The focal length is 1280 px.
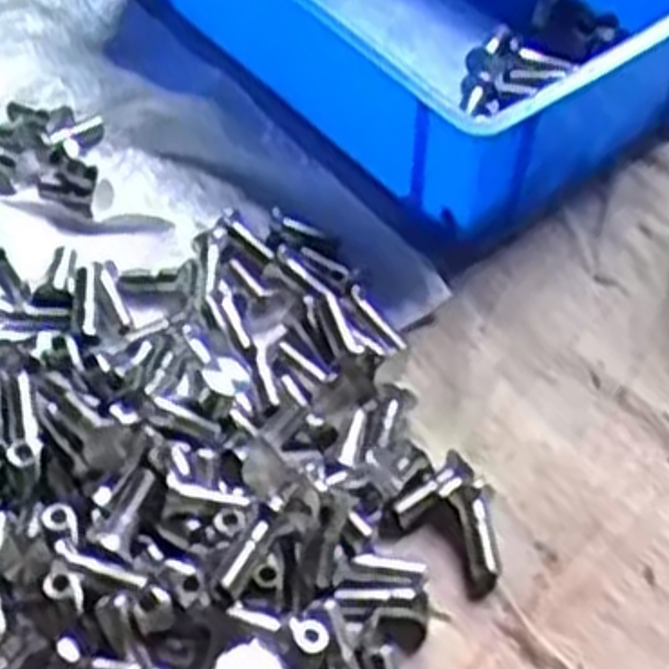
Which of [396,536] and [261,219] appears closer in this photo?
[396,536]

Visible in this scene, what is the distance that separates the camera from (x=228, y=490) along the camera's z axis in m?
0.493

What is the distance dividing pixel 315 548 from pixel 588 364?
15.7cm

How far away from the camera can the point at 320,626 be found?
1.452 feet

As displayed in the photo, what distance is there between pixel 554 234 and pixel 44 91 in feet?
0.902

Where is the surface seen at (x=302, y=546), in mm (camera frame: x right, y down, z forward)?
(-12, 80, 485)

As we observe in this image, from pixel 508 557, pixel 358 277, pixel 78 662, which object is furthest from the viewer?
pixel 358 277

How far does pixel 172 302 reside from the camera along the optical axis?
22.28 inches

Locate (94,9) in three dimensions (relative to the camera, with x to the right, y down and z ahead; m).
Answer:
(-0.135, -0.183, 0.713)

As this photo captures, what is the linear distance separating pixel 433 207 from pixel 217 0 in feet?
0.564

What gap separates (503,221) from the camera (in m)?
0.599

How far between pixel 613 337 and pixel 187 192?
0.213m

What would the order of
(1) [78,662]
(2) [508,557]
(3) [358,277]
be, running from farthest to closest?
(3) [358,277] → (2) [508,557] → (1) [78,662]

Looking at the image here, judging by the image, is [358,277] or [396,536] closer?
[396,536]

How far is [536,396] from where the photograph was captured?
0.553m

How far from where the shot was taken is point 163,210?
615mm

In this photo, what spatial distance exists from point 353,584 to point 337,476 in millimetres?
42

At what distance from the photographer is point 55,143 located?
24.62 inches

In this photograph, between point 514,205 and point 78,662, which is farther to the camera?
point 514,205

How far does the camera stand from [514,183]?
586 mm

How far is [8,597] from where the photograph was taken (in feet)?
1.517

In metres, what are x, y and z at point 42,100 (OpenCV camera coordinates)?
(-0.152, -0.122, 0.661)

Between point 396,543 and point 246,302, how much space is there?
13.3 cm
